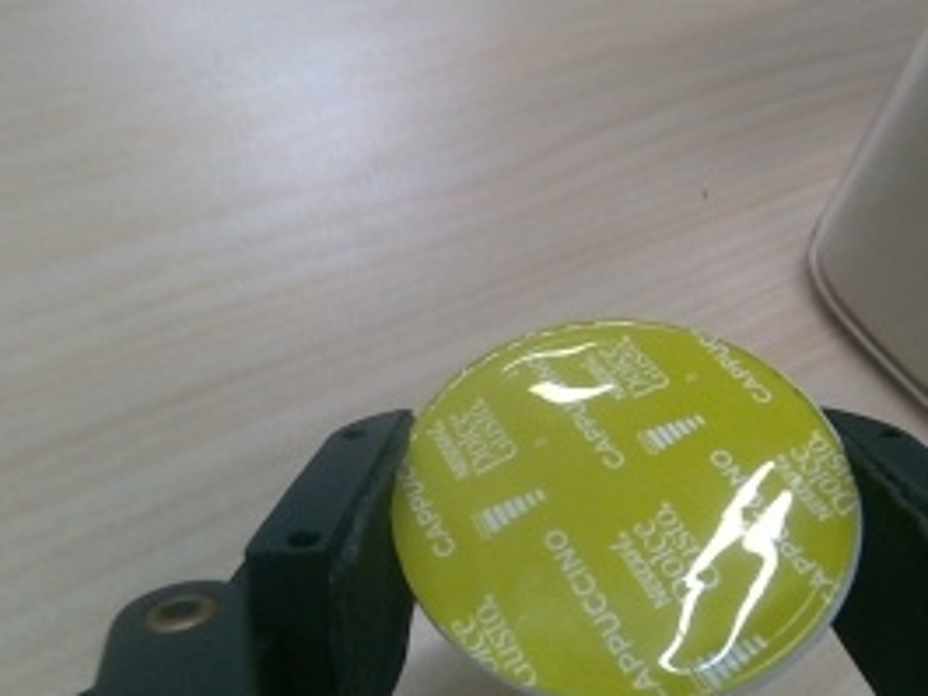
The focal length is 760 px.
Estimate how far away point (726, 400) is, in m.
0.086
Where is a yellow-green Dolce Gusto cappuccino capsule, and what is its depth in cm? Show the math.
Location: (628, 498)
Edge pixels: (393, 515), (859, 515)
Apparent size = 859 - 393 = 466 px
Physical size ≈ 4.9 cm
Distance = focal length × physical size / apparent size = 760 × 4.9 / 466 = 8.0 cm
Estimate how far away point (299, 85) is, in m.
0.232
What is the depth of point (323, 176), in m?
0.210
